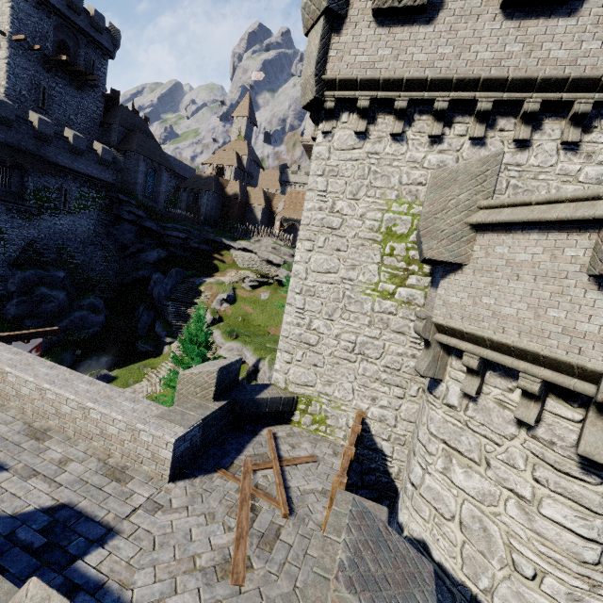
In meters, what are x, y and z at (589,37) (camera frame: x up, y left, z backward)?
(5.84, -6.37, -6.67)

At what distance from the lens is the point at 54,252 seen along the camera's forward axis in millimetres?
30688

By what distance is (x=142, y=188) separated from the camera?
128ft

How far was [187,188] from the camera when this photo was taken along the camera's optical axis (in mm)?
48781

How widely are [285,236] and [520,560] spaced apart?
1738 inches

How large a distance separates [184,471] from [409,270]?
7.60 meters

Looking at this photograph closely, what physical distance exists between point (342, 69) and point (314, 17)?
1761 millimetres

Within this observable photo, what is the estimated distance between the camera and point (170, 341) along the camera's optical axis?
29.9 meters

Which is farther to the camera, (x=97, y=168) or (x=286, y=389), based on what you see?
(x=97, y=168)

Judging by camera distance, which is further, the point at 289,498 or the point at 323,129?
the point at 323,129

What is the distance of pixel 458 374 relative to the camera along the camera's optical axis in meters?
6.59

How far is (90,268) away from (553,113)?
40.5 meters

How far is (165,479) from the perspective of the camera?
6500 mm

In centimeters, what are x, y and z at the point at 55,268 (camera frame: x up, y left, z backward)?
(317, 2400, -2938)

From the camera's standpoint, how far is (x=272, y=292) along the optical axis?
3569 cm

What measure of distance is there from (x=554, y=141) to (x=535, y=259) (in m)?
4.38

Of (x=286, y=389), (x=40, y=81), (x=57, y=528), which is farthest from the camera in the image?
(x=40, y=81)

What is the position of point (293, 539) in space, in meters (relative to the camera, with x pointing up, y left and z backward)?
(-4.54, 0.15, -5.75)

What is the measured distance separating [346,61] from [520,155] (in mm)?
5226

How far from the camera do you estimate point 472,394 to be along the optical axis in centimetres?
605

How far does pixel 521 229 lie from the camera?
5.34 meters

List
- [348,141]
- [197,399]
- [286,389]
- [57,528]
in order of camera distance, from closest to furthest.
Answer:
1. [57,528]
2. [197,399]
3. [348,141]
4. [286,389]

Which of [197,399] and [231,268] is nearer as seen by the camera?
[197,399]
